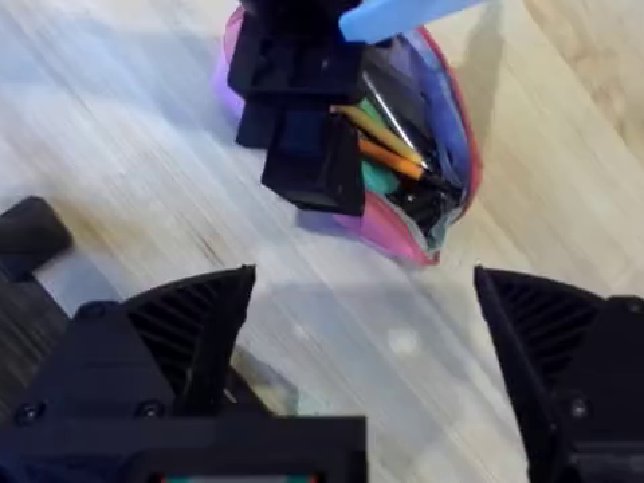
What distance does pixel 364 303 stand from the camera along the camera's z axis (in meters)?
0.40

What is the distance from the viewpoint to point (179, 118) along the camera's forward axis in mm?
397

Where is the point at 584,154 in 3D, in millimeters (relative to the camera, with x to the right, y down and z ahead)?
(229, -76, 410)

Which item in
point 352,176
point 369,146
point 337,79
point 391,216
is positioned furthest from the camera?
point 369,146

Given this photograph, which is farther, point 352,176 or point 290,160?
point 352,176

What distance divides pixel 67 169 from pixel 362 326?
262 mm

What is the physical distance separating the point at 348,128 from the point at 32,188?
0.913 ft

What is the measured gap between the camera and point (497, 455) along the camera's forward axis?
409 millimetres

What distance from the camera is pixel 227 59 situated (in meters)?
0.36

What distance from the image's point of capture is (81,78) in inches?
15.49

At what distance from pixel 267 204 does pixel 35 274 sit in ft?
0.60

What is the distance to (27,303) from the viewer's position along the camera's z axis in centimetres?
116.1

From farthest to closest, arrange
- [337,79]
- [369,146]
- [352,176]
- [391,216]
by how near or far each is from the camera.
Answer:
[369,146] > [391,216] > [352,176] > [337,79]

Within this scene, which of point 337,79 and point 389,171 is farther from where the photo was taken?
point 389,171

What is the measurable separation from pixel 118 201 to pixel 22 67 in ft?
0.41

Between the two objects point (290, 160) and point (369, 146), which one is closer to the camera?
point (290, 160)

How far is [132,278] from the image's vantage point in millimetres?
397

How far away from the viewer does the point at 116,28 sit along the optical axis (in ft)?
1.29

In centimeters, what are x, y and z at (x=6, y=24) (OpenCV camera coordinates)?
(-24.0, -16.6, 39.1)

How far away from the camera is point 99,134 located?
1.294 ft

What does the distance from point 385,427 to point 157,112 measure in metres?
0.31

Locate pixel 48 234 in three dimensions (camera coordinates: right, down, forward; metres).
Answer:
(-0.202, -0.006, 0.382)

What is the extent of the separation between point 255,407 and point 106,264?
0.528 ft
